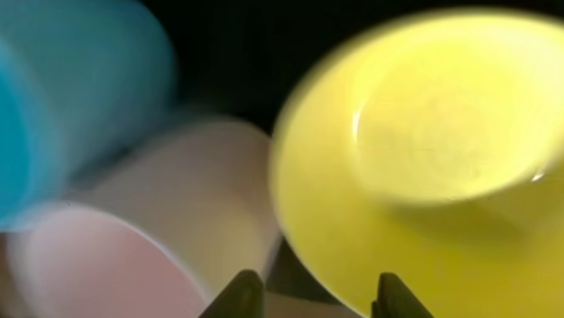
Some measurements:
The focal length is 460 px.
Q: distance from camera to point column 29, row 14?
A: about 13.8 centimetres
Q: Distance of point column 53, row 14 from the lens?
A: about 14.6 centimetres
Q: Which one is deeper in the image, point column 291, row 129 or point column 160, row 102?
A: point column 160, row 102
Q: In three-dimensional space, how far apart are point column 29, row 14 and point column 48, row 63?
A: about 1.9 centimetres
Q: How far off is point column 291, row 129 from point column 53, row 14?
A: about 8.3 centimetres
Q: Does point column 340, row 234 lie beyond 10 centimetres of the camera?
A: yes
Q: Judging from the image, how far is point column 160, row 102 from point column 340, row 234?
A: about 9.1 centimetres
